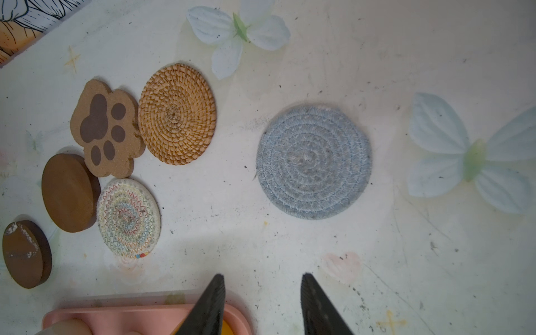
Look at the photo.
Comparing the clean brown disc at pixel (69,185) with the grey-blue coaster at pixel (313,151), the nearer to the camera is the grey-blue coaster.
The estimated width of the grey-blue coaster at pixel (313,151) is 106 millimeters.
The real-world distance between the tray at pixel (151,320) and the clean brown disc at pixel (69,185) is approximately 215 millimeters.
The segment joining the grey-blue coaster at pixel (313,151) and the paw-print coaster at pixel (105,130) has a length of 271 millimeters.
